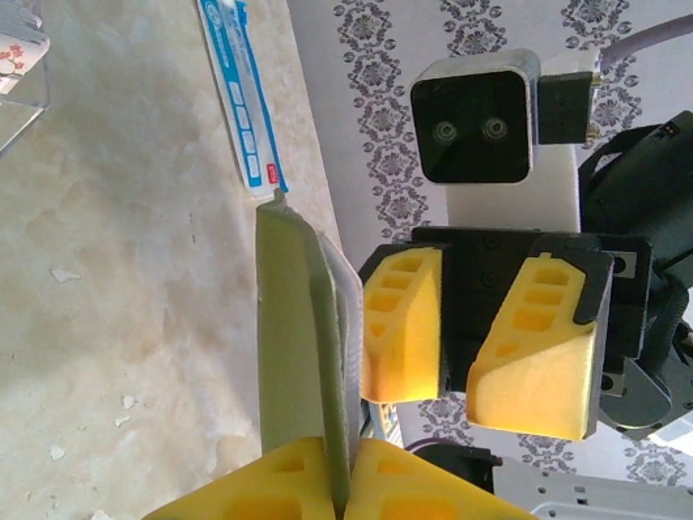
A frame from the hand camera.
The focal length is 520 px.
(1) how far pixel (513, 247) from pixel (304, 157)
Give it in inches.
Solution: 16.2 in
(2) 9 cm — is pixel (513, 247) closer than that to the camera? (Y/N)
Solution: N
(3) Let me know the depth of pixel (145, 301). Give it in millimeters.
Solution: 283 mm
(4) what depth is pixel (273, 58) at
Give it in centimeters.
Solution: 54.6 cm
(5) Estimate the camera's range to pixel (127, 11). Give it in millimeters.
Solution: 316 mm
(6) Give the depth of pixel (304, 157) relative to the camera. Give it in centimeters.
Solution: 57.7 cm
